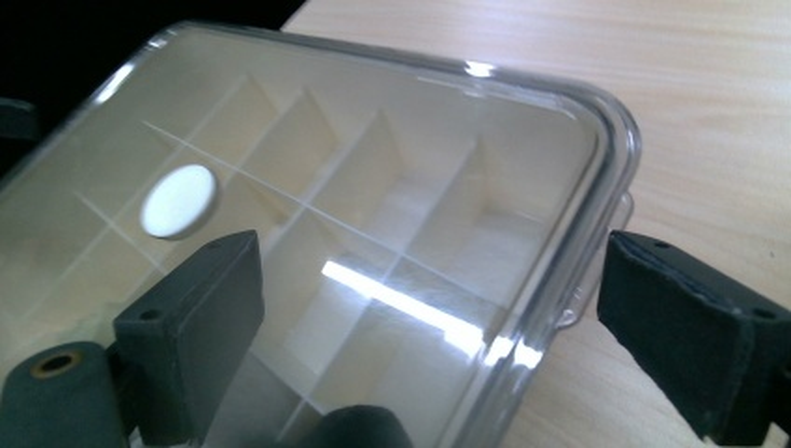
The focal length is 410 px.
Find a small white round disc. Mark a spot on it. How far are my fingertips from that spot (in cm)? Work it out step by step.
Where the fingertips would meet: at (426, 246), depth ≈ 11.2 cm
Small white round disc: at (178, 200), depth ≈ 16.5 cm
Forward = object depth - fingertip depth = 16.5 - 11.2 = 5.3 cm
Right of the fingertips ≈ -9.7 cm
Down from the fingertips ≈ -1.6 cm
Distance = √(forward² + right² + down²) = √(5.3² + (-9.7)² + (-1.6)²) = 11.2 cm
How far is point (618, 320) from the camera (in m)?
0.086
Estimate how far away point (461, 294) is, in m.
0.150
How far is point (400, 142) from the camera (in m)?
0.218
